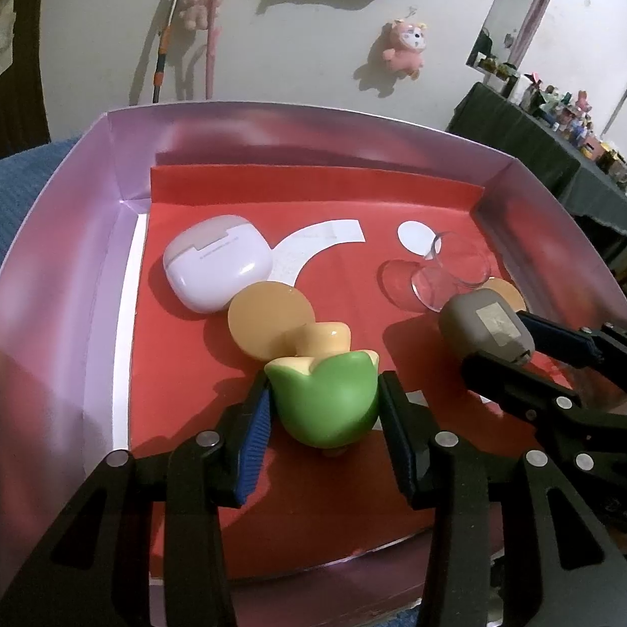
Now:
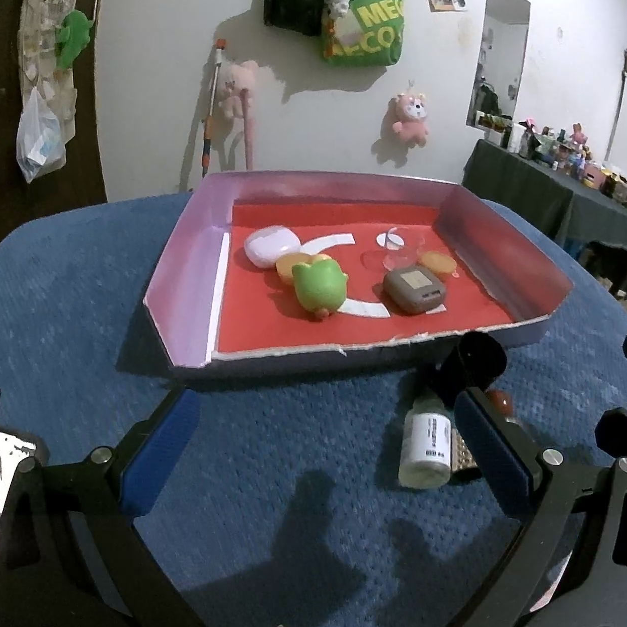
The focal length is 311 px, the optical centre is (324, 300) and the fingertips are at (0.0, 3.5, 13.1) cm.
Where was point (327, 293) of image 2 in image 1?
[346, 427]
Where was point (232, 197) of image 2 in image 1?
[153, 148]
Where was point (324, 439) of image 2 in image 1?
out of view
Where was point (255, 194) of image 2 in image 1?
[195, 143]
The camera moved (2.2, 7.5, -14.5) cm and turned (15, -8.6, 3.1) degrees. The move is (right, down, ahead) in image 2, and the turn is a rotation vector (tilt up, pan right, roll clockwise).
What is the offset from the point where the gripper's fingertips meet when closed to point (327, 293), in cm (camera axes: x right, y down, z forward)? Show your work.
Same point in image 1: (346, 427)
Lens distortion: small
Corrected for the turn = (346, 427) rotated by (-15, 8.6, -3.1) degrees = (412, 538)
Disparity in y = 538 - 293 = 245 px
Pixels from centre = 538 - 300 = 238 px
Depth = (focal length × move down - pixels from centre × move ahead) / disparity = (311 × 7.5 - 238 × (-14.5)) / 245 = (2332.5 - (-3451)) / 245 = 5783.5 / 245 = 23.6 cm
Right of the camera = (x - centre x) × depth / focal length = (327 - 324) × 23.6 / 311 = 0.2 cm
Down from the camera = (y - centre y) × depth / focal length = (293 - 300) × 23.6 / 311 = -0.5 cm
From the fingertips = (right, down, depth) - fingertips = (0.2, -0.5, 23.6) - (0.0, 3.5, 13.1) = (0.2, -4.0, 10.5) cm
Between the fingers? no
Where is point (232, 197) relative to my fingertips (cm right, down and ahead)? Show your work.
Same point in image 1: (153, 148)
Lens distortion: too large to triangulate
Depth ≈ 32.6 cm
Right of the camera ≈ -10.3 cm
Down from the camera ≈ -11.6 cm
From the fingertips = (right, down, depth) - fingertips = (-10.3, -11.6, 32.6) - (0.0, 3.5, 13.1) = (-10.3, -15.1, 19.5) cm
Between the fingers? no
